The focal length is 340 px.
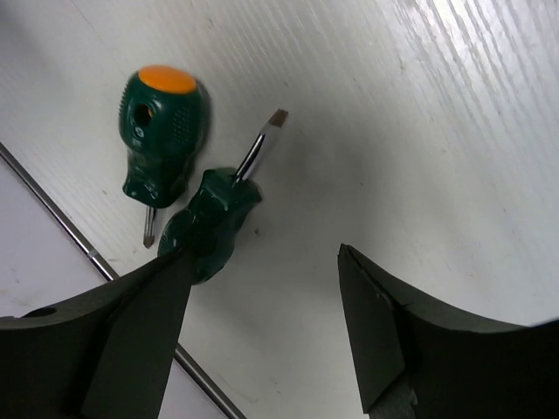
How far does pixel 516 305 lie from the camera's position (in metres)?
0.165

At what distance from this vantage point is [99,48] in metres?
0.154

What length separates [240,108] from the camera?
152 millimetres

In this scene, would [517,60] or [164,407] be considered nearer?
[517,60]

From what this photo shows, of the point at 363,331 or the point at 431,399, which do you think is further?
the point at 363,331

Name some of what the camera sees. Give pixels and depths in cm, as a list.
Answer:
- orange cap (168,79): 13.0 cm

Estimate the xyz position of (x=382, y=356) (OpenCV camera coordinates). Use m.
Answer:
(0.027, 0.038, 0.090)

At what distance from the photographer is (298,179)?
0.161 metres

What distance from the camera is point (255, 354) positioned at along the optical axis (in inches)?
8.71

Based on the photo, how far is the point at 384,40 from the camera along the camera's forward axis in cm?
12.9

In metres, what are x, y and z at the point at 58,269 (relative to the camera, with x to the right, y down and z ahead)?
(-0.146, 0.036, 0.223)

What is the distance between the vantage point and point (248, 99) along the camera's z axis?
150 mm

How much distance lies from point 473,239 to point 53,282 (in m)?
0.256

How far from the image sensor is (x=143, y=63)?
152 millimetres

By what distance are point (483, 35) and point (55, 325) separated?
154 millimetres

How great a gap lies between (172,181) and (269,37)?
0.074m

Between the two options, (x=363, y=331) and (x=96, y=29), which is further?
(x=96, y=29)

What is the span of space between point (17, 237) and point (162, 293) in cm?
16.9
